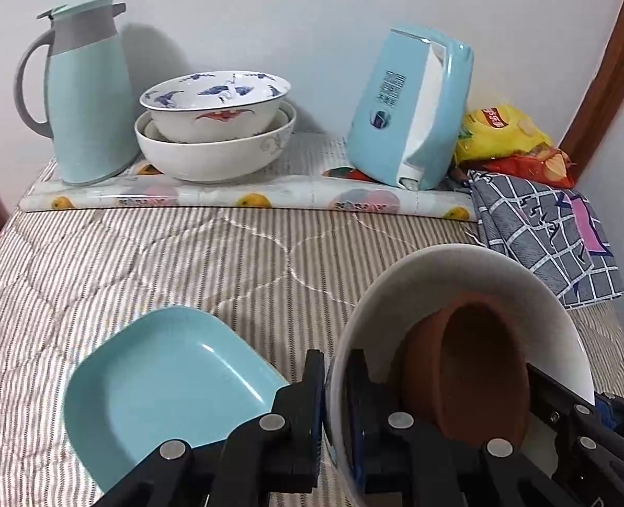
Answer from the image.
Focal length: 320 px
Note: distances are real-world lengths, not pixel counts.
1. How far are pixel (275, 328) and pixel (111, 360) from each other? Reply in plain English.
The distance of pixel (275, 328) from pixel (111, 360) is about 13.4 cm.
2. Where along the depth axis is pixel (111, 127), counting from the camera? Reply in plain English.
Relative to the camera, pixel (111, 127) sits at a depth of 32.4 cm.
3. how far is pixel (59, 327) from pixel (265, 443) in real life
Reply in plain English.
Measured in 3D, the distance from pixel (265, 443) to pixel (59, 327) is 27.4 cm.
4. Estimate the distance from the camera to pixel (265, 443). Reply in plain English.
The estimated depth of pixel (265, 443) from the camera is 6.8 cm.
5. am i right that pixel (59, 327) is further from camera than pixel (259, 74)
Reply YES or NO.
NO
